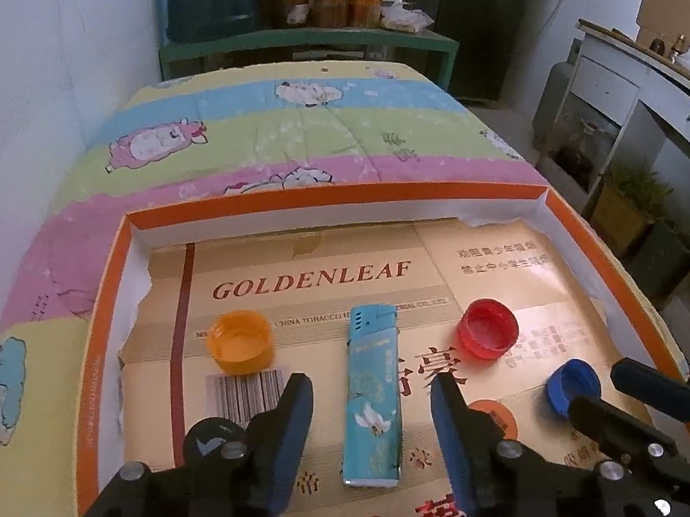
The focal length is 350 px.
Ignore everything else; how wide is the lighter near <373, 395>?
A) 60 millimetres B) 101 millimetres C) 36 millimetres D) 21 millimetres

D

Can you estimate how far the cardboard liner near <545, 315> is from the lighter near <373, 395>?
A) 782 millimetres B) 226 millimetres C) 421 millimetres D) 122 millimetres

D

